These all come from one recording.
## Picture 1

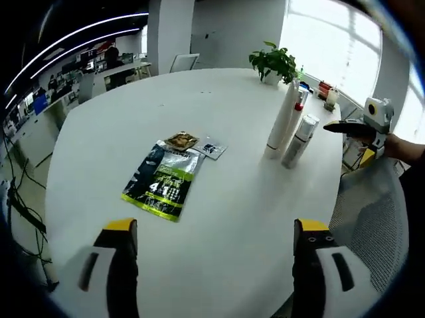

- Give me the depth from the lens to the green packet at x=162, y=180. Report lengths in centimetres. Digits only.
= 23.9
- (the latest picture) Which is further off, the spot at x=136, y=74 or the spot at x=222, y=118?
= spot at x=136, y=74
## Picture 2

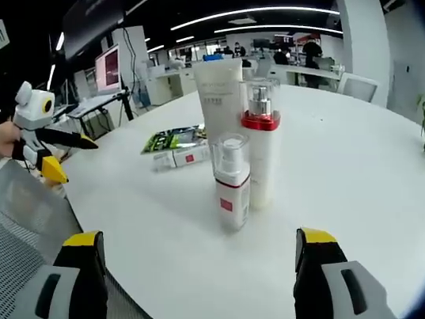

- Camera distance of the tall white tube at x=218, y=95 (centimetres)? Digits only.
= 17.6
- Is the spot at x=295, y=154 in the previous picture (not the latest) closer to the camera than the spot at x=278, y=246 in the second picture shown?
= No
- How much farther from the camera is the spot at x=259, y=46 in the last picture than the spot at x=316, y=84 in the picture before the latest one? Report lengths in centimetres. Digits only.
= 292.0
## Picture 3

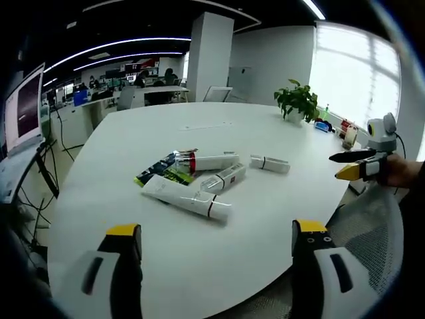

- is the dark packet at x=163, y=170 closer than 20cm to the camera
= No
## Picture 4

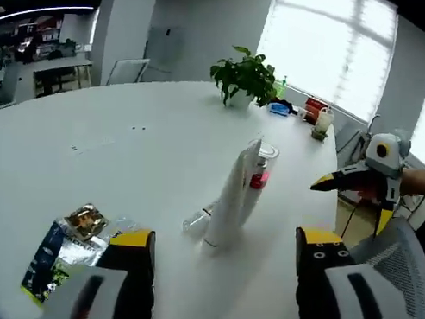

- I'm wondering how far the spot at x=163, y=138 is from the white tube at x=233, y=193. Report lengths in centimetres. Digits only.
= 39.4
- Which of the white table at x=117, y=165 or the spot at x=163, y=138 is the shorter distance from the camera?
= white table at x=117, y=165
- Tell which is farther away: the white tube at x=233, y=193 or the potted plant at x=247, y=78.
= potted plant
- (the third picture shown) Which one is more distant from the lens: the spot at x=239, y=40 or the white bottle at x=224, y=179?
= spot at x=239, y=40
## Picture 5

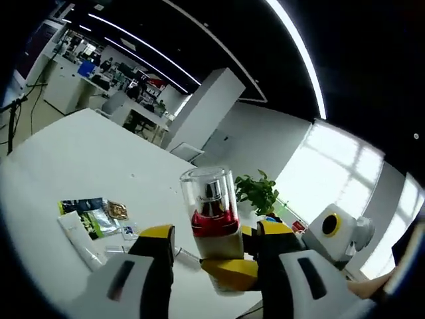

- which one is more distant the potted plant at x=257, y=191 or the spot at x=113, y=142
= potted plant at x=257, y=191
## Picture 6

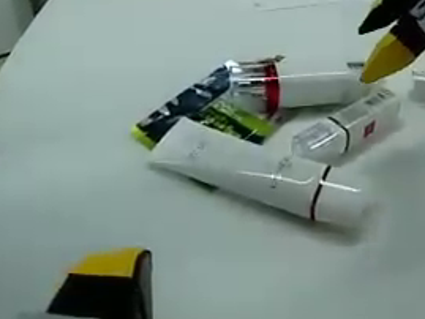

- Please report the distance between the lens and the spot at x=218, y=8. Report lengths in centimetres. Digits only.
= 56.3
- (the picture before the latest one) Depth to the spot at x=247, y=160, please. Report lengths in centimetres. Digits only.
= 307.7
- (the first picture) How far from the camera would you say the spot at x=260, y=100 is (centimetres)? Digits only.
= 57.9
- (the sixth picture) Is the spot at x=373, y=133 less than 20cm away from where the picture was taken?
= No
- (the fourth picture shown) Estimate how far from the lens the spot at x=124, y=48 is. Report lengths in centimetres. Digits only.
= 214.6
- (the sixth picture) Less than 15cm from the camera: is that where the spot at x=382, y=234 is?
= No
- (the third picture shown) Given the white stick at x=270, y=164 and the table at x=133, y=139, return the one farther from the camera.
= table
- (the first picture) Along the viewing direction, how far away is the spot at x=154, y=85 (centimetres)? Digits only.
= 64.7
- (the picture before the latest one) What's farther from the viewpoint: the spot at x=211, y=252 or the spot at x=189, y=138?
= spot at x=189, y=138
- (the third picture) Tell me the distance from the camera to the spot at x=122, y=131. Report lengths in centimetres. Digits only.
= 53.2
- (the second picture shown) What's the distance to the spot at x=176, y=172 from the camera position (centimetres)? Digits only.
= 32.0
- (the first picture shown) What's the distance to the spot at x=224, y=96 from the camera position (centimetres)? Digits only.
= 55.9
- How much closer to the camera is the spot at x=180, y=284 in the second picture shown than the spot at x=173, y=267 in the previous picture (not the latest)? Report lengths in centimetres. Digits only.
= 12.3
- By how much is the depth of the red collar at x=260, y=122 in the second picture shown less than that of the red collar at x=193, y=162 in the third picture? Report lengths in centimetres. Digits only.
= 17.6
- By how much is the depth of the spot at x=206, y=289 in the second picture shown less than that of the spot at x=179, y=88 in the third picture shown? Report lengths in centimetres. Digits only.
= 237.1
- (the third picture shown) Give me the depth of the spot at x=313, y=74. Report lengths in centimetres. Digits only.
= 172.8
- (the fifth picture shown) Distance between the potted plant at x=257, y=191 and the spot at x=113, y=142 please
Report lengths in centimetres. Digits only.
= 97.2
